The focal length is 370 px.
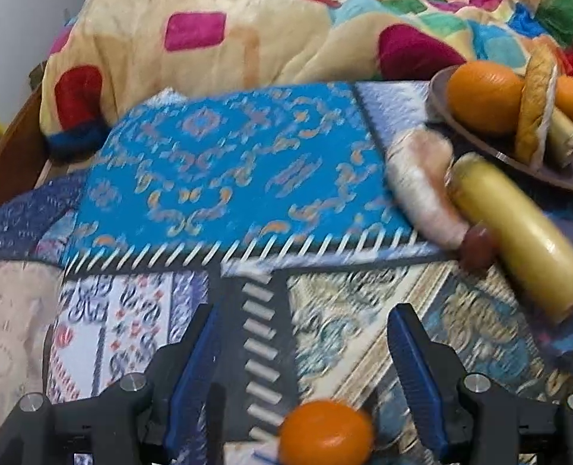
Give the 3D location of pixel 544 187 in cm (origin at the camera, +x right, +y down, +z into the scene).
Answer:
(19.1, -3.2, 22.0)

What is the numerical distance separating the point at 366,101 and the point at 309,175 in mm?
110

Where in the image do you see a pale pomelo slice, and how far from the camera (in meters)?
[424, 187], 0.195 meters

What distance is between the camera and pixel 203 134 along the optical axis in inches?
10.39

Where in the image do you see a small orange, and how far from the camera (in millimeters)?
[326, 440], 109 millimeters

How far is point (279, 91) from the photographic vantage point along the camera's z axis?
0.297m

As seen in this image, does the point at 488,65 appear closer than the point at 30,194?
Yes

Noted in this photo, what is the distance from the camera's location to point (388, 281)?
7.05 inches

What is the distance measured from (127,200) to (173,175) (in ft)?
0.116

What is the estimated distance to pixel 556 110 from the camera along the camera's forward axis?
22.1 cm

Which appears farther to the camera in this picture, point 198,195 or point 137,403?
point 198,195

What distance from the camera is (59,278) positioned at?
0.305 meters

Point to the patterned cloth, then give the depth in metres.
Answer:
(199, 169), 0.239 metres

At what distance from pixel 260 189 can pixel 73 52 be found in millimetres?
504

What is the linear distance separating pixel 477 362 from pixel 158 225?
7.33 inches

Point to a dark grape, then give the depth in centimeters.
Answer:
[478,249], 17.0 centimeters

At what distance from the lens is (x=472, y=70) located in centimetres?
22.3

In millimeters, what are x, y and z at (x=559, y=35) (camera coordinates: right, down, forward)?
(583, -423, 534)

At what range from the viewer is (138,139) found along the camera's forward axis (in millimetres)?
265

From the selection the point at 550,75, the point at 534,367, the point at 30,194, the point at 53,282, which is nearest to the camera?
the point at 534,367

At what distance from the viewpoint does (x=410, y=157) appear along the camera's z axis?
0.210m

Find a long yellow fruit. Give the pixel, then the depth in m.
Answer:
[519, 241], 0.164 m
